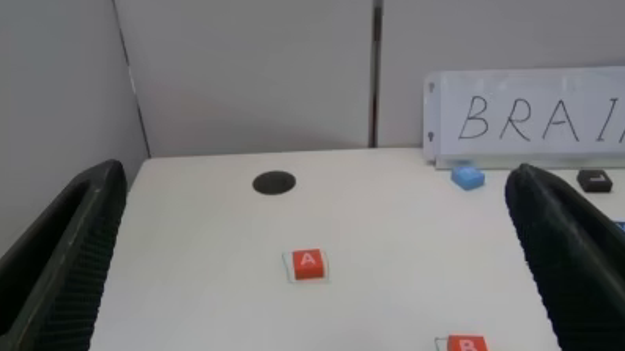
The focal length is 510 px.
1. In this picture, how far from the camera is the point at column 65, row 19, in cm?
58 cm or so.
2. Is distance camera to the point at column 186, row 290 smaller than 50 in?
yes
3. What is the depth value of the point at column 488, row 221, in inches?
24 in or so.
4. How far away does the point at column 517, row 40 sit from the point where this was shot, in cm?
I'd say 68 cm.
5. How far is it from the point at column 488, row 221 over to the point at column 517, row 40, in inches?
Best guess: 10 in.
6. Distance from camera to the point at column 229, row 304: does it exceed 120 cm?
no
